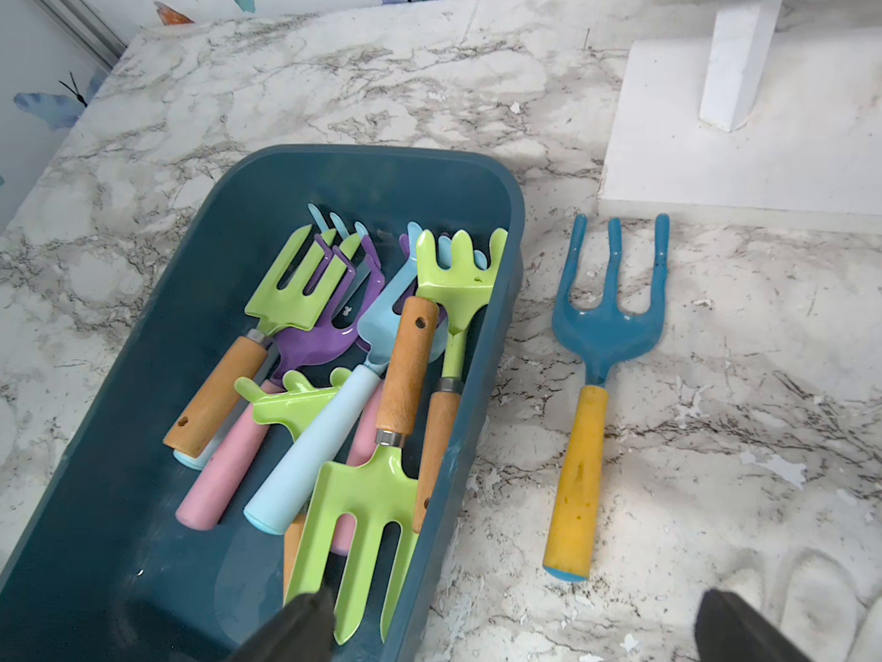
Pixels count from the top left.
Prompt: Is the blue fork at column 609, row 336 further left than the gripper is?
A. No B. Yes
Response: A

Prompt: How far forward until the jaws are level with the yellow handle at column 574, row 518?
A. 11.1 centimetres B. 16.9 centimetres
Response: A

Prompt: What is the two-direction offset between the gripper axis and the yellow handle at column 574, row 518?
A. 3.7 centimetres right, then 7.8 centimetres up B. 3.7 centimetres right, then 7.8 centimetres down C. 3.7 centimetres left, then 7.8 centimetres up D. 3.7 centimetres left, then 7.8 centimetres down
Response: B

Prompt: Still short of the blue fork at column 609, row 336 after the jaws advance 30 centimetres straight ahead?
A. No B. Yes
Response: A

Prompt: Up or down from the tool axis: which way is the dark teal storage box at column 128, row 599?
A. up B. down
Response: B

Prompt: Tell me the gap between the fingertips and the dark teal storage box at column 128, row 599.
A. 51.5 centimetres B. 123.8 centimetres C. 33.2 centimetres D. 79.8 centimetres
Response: C

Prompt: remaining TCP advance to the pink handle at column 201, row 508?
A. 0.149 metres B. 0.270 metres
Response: A

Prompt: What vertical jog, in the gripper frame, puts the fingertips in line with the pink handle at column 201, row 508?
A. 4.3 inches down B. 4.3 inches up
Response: A

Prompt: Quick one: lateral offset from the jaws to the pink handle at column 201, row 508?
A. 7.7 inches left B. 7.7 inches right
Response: A

